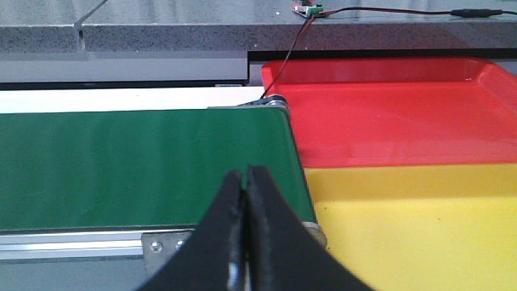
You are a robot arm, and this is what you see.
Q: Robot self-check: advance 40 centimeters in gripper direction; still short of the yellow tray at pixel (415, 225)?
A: nope
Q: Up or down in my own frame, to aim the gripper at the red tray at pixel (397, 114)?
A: down
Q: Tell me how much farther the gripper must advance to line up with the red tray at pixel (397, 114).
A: 36.5 centimeters
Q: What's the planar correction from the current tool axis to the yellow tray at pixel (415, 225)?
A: right by 13.9 centimeters / down by 15.5 centimeters
